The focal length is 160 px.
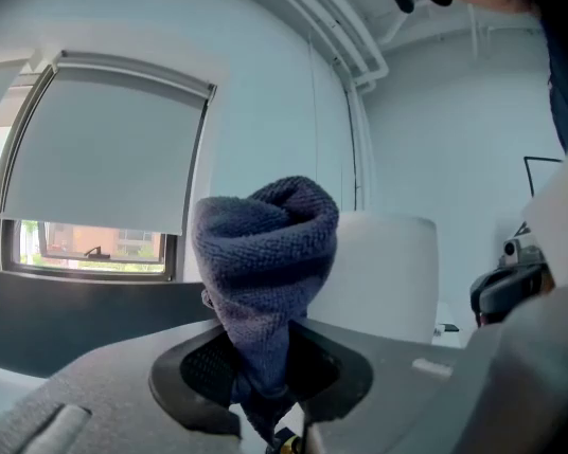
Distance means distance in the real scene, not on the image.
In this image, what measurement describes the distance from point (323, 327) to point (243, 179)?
1.625ft

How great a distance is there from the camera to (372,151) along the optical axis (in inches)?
48.90

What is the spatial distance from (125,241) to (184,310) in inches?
20.69

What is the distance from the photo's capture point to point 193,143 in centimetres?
52.2

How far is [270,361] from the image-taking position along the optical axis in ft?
0.226

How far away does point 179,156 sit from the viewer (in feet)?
1.607

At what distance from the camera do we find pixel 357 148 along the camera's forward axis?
3.790ft

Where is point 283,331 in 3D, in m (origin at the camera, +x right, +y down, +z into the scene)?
(0.001, 0.050, 0.067)

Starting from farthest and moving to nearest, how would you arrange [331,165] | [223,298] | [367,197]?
[367,197], [331,165], [223,298]

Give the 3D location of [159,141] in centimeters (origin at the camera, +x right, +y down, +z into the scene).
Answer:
(-43.2, -31.9, 43.7)

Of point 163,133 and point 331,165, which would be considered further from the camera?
point 331,165

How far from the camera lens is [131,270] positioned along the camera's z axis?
0.448 m

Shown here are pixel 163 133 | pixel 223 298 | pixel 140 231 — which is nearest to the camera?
pixel 223 298

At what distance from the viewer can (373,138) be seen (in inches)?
50.34

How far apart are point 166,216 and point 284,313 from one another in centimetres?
56.3

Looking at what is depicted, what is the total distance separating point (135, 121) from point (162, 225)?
0.403m

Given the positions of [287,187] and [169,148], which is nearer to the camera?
[287,187]

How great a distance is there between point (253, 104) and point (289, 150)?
240 mm

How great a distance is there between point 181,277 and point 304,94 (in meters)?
1.101

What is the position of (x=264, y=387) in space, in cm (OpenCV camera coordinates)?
(-0.9, 10.2, 7.3)

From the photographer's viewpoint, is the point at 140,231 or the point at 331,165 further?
the point at 331,165

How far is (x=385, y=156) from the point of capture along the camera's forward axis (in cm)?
120.9

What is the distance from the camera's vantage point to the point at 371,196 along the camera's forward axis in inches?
43.68
